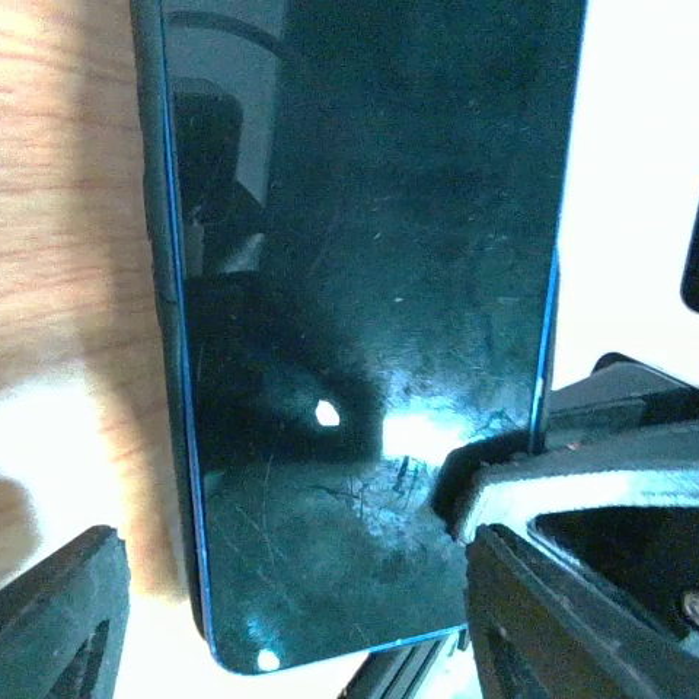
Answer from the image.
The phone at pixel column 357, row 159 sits 66 millimetres from the gripper's fingertips.
